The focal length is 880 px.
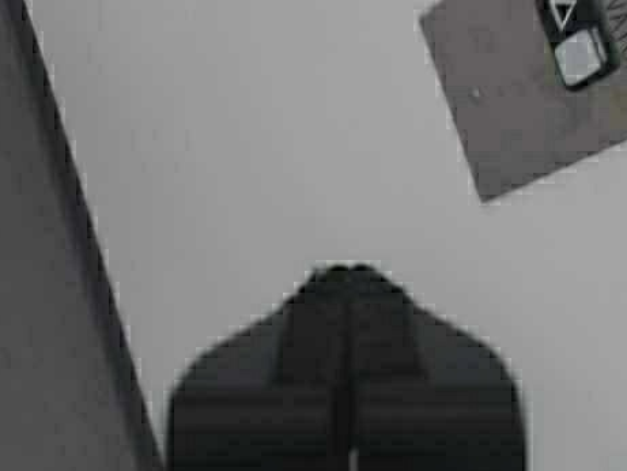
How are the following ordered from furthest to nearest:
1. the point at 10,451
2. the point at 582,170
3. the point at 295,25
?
the point at 10,451 → the point at 295,25 → the point at 582,170

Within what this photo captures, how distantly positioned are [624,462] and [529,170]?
153 millimetres

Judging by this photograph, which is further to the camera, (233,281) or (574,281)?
(233,281)

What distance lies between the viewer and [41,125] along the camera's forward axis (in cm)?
120.3

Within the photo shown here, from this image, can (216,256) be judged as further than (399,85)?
Yes

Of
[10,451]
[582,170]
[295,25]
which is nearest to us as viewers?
[582,170]

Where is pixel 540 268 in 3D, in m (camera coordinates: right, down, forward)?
(0.118, 0.017, 0.446)

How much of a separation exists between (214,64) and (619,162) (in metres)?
0.373

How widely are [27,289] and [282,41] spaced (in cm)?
71.9

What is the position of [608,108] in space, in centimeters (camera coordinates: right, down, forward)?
(13.7, -5.9, 39.5)

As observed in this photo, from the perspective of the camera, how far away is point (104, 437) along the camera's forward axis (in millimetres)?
1176

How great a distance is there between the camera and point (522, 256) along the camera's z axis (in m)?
0.456

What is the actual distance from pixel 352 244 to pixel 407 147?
0.090 meters

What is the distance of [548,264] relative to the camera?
44.0cm

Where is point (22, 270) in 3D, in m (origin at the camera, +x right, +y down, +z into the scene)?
(-0.387, 0.046, 1.191)

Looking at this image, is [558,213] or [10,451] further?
[10,451]

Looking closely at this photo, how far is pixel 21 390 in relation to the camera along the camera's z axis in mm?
1153

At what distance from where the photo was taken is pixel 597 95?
401 mm

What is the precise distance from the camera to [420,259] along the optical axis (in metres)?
0.525

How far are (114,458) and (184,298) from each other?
0.450 m

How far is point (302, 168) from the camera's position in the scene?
61.1 cm

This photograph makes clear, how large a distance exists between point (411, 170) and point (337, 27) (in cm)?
10.4

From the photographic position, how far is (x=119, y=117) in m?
0.864
